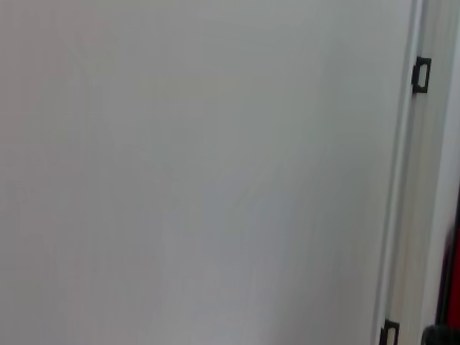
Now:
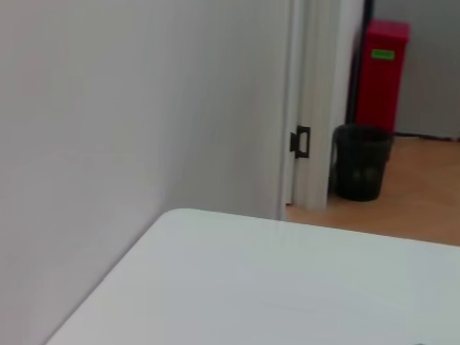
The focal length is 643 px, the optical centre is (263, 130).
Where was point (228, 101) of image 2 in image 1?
[328, 286]
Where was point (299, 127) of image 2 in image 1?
[388, 322]
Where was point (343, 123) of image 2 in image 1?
[433, 323]
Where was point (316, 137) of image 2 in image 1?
[405, 334]
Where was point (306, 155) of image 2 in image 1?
out of view
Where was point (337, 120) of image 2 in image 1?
[428, 319]
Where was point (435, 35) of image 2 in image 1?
out of view
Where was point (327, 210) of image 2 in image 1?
out of view
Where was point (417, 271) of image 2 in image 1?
out of view
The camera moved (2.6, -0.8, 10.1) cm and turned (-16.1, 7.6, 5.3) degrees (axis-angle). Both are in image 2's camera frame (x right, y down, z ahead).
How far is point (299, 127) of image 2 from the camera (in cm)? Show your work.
Same point in image 1: (388, 322)
Lens distortion: small
Corrected for the turn = (388, 322) rotated by (16.1, -7.6, -5.3) degrees = (306, 127)
Parallax in x = 306 − 299 = 7 px, too small to triangulate
Estimated depth ≈ 245.1 cm
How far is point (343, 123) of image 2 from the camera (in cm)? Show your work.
Same point in image 1: (433, 323)
Lens distortion: small
Corrected for the turn = (433, 323) rotated by (16.1, -7.6, -5.3) degrees = (347, 123)
Parallax in x = 347 − 343 = 4 px, too small to triangulate
Estimated depth ≈ 287.3 cm
